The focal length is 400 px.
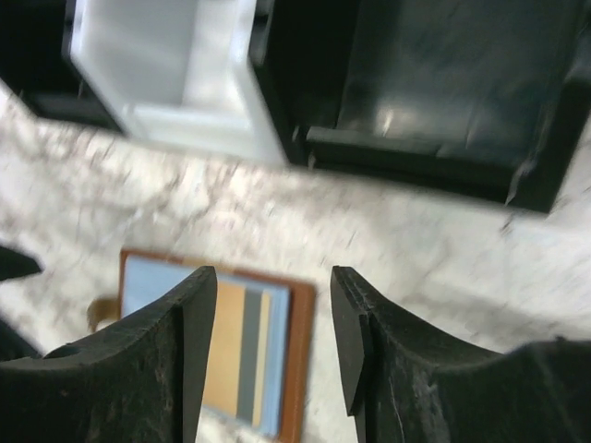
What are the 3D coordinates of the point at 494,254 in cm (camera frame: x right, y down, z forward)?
(9.4, 1.6, 19.0)

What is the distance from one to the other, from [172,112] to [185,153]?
62mm

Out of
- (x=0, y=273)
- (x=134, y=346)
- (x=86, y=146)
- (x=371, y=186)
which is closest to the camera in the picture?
(x=134, y=346)

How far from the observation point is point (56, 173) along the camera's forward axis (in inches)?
14.18

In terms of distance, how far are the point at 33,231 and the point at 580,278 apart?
16.94 inches

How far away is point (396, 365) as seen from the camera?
2.55 inches

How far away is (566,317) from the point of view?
176 mm

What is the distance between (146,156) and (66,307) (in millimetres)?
169

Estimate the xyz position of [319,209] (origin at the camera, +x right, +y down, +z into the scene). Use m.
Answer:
(0.014, -0.007, 0.234)

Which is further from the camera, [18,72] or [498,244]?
[18,72]

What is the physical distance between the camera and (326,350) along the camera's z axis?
0.766 ft

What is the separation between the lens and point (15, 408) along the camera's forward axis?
0.043 meters

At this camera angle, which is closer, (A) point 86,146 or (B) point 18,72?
(B) point 18,72

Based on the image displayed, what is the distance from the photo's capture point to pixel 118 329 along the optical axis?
0.087 m

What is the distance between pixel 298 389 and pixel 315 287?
0.061 meters

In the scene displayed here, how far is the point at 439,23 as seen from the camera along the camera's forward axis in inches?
7.80

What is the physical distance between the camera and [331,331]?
0.231 meters

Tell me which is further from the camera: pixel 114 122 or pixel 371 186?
pixel 114 122

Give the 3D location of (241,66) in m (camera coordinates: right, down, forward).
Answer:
(-0.022, -0.064, 0.166)

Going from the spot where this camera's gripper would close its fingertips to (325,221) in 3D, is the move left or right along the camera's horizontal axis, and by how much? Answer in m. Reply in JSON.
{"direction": "right", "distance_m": 0.025}

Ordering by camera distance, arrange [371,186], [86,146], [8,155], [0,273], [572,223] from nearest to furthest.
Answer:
[572,223] → [371,186] → [0,273] → [86,146] → [8,155]

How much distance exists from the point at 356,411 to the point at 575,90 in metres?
0.113

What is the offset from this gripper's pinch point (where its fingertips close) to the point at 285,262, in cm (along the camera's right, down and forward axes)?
(0.2, 0.6, 9.7)

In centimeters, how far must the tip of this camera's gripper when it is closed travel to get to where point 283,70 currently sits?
8.6

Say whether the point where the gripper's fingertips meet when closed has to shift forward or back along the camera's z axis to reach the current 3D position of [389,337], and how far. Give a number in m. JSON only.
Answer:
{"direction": "back", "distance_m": 0.069}

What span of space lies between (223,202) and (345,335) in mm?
171

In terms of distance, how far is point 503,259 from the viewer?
188 mm
